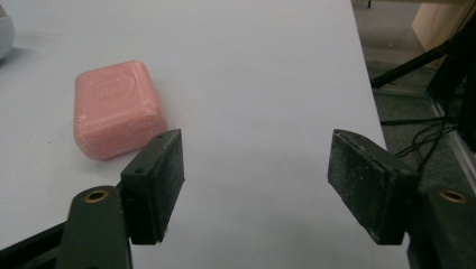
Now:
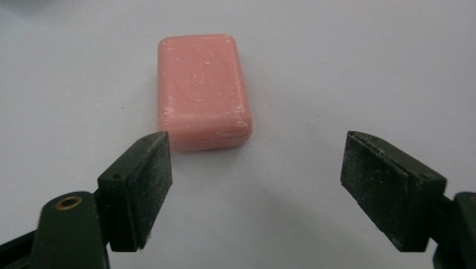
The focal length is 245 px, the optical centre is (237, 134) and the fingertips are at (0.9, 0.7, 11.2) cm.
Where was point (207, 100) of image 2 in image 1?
[117, 103]
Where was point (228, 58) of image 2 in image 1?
[136, 73]
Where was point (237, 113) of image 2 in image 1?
[145, 105]
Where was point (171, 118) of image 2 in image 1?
[84, 122]
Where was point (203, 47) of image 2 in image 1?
[114, 71]
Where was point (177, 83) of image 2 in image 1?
[91, 98]
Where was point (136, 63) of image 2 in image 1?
[62, 107]
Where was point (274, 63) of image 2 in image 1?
[185, 79]
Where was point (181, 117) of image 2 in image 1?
[94, 119]
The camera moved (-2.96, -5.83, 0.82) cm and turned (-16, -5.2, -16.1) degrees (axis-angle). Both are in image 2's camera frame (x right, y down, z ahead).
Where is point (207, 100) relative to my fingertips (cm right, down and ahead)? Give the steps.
In image 1: (117, 103)
Lens distortion: small
Without the rotation = (117, 103) rotated by (16, 5.2, 16.1) degrees = (157, 0)
Shift in y = 0 − 100 = -100 px
Pixels from centre = 0 − 134 = -134 px
Depth = (focal length × move down − pixels from centre × move ahead) / shift = (245 × (-5.83) − (-134) × 0.82) / (-100) = (-1428.35 − (-109.88)) / (-100) = -1318.47 / (-100) = 13.2 cm
Right of the camera = (x − centre x) × depth / focal length = (207 − 237) × 13.2 / 245 = -1.6 cm
Down from the camera = (y − centre y) × depth / focal length = (100 − 134) × 13.2 / 245 = -1.8 cm
From the fingertips = (right, down, depth) − fingertips = (-1.6, -1.8, 13.2) − (0.9, 0.7, 11.2) = (-2.5, -2.5, 2.0) cm
Would closing now pinch that exact spot? no
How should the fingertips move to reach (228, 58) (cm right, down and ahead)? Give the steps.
In image 1: (136, 73)
Lens distortion: small
Without the rotation = (136, 73) rotated by (16, 5.2, 16.1) degrees = (182, -30)
Shift in y = -30 − 58 = -88 px
Pixels from centre = -30 − 134 = -164 px
Depth = (focal length × move down − pixels from centre × move ahead) / shift = (245 × (-5.83) − (-164) × 0.82) / (-88) = (-1428.35 − (-134.48)) / (-88) = -1293.87 / (-88) = 14.7 cm
Right of the camera = (x − centre x) × depth / focal length = (228 − 237) × 14.7 / 245 = -0.5 cm
Down from the camera = (y − centre y) × depth / focal length = (58 − 134) × 14.7 / 245 = -4.6 cm
From the fingertips = (right, down, depth) − fingertips = (-0.5, -4.6, 14.7) − (0.9, 0.7, 11.2) = (-1.4, -5.3, 3.5) cm
Would closing now pinch that exact spot? no
